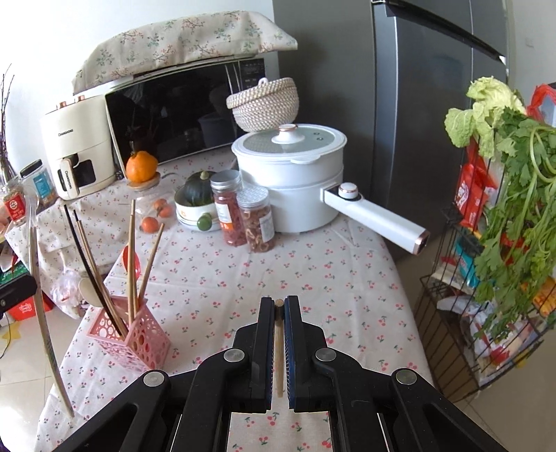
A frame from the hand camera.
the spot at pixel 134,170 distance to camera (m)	0.521
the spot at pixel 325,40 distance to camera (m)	0.604
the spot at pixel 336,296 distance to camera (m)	0.416
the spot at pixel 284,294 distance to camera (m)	0.429
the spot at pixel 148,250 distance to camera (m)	0.546
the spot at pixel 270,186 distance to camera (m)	0.476
